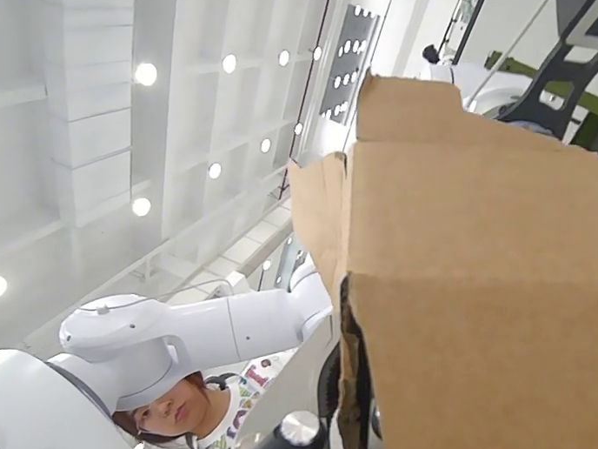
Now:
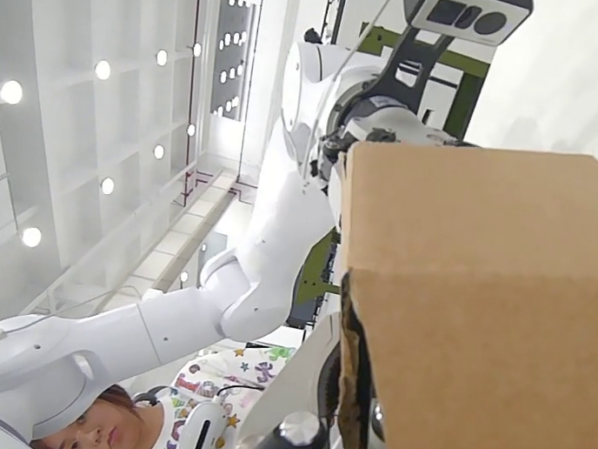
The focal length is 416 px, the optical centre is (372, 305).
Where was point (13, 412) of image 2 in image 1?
[102, 383]
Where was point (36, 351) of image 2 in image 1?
[131, 330]
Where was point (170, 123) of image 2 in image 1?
[281, 120]
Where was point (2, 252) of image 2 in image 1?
[114, 216]
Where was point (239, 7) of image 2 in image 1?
[363, 17]
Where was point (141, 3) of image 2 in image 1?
[273, 5]
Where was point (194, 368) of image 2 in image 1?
[265, 363]
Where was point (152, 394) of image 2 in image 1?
[222, 379]
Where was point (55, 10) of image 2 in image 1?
[196, 4]
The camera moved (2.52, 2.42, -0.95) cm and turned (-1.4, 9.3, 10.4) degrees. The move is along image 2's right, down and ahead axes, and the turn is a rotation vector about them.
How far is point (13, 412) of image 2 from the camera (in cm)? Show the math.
Same point in image 1: (102, 383)
Lens distortion: too large to triangulate
Estimated depth ≈ 41.5 cm
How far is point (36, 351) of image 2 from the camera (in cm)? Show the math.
Same point in image 1: (131, 330)
Lens distortion: too large to triangulate
Estimated depth ≈ 43.3 cm
